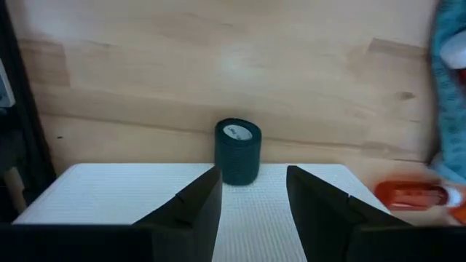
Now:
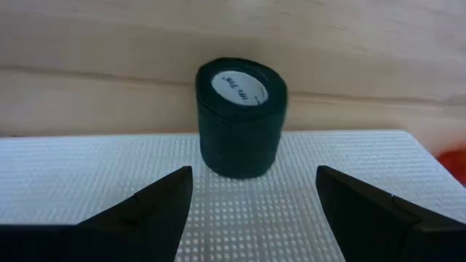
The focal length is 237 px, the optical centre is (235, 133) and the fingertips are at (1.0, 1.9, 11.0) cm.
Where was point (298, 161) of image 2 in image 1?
[272, 179]
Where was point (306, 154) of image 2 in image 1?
[277, 175]
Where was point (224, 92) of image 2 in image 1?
[229, 134]
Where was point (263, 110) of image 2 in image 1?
[250, 141]
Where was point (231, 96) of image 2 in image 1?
[233, 136]
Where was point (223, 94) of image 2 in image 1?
[229, 135]
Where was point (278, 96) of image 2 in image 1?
[257, 135]
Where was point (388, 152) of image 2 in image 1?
[328, 175]
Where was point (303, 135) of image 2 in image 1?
[274, 165]
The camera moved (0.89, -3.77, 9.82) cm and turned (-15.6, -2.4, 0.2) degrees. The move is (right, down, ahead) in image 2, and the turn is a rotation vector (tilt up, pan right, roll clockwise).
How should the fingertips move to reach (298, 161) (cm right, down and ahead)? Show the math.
Match in image 1: (272, 179)
Lens distortion: small
With the camera's turn undone = (272, 179) rotated by (15.6, 2.4, -0.2) degrees = (282, 114)
Disparity in y = 114 - 161 = -47 px
Pixels from centre = 114 - 133 = -19 px
Depth = (focal length · move down - pixels from centre · move ahead) / disparity = (237 · (-3.77) - (-19) · 9.82) / (-47) = (-893.49 - (-186.58)) / (-47) = -706.91 / (-47) = 15.0 cm
Right of the camera = (x - centre x) · depth / focal length = (298 - 235) · 15.0 / 237 = 4.0 cm
Down from the camera = (y - centre y) · depth / focal length = (161 - 133) · 15.0 / 237 = 1.8 cm
Offset = (right, down, depth) - fingertips = (4.0, 1.8, 15.0) - (1.0, 1.9, 11.0) = (3.0, -0.1, 4.0) cm
Between the fingers? no
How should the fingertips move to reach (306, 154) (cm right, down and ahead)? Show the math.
Match in image 1: (277, 175)
Lens distortion: small
With the camera's turn undone = (277, 175) rotated by (15.6, 2.4, -0.2) degrees = (287, 110)
Disparity in y = 110 - 154 = -44 px
Pixels from centre = 110 - 133 = -23 px
Depth = (focal length · move down - pixels from centre · move ahead) / disparity = (237 · (-3.77) - (-23) · 9.82) / (-44) = (-893.49 - (-225.86)) / (-44) = -667.63 / (-44) = 15.2 cm
Right of the camera = (x - centre x) · depth / focal length = (306 - 235) · 15.2 / 237 = 4.6 cm
Down from the camera = (y - centre y) · depth / focal length = (154 - 133) · 15.2 / 237 = 1.3 cm
Offset = (right, down, depth) - fingertips = (4.6, 1.3, 15.2) - (1.0, 1.9, 11.0) = (3.6, -0.6, 4.2) cm
Between the fingers? no
